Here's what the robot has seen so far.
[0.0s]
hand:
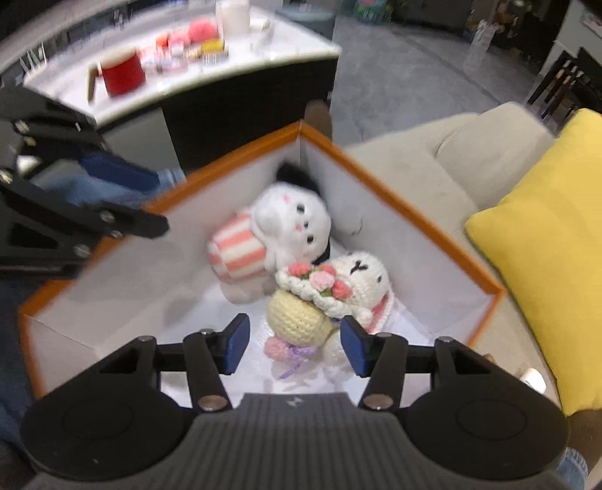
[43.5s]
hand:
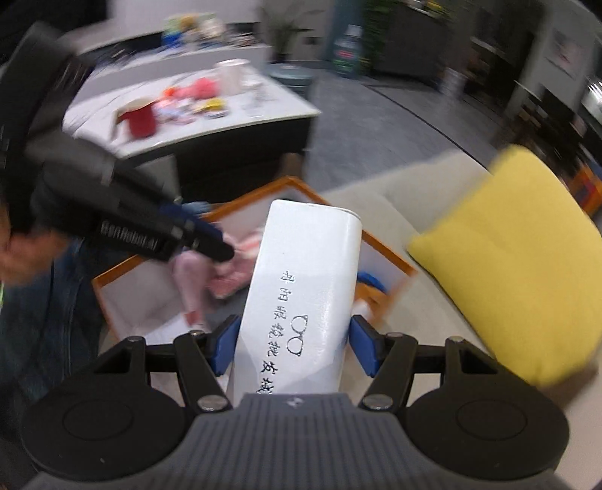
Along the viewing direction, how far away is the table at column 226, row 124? Approximately 26.9 in.
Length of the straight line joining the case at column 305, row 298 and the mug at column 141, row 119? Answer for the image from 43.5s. Roughly 26.7 in.
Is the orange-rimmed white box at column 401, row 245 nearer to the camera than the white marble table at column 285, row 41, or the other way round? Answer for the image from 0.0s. The orange-rimmed white box is closer to the camera.
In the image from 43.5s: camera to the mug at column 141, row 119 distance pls Depth: 22.2 in.
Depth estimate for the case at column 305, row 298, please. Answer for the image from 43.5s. It's about 5.1 in away.
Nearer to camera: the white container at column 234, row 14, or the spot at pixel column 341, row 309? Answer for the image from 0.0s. I'd say the spot at pixel column 341, row 309.
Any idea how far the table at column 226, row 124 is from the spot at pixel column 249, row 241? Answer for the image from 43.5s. Close to 18.5 in.
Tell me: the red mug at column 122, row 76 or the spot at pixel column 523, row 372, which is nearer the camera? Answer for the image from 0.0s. It's the spot at pixel column 523, row 372.
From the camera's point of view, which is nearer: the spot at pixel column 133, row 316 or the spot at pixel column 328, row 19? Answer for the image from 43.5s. It's the spot at pixel column 133, row 316.
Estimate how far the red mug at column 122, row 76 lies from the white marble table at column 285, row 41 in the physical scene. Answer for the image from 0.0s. I'd say 16.6 in.
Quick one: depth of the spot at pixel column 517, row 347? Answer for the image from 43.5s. 12.7 in from the camera.
